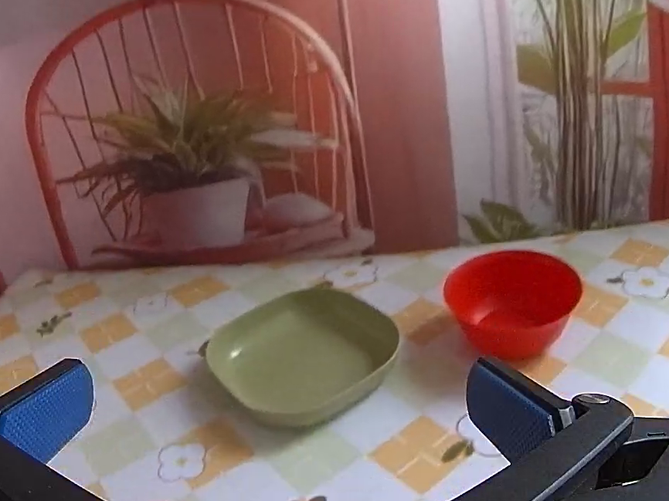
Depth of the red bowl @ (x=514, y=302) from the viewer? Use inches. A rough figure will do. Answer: 19 inches
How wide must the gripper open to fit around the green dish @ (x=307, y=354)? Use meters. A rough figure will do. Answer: 0.14 meters
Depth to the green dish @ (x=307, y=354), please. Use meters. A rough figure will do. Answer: 0.49 meters
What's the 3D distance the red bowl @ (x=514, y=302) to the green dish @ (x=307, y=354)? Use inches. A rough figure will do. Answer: 8 inches
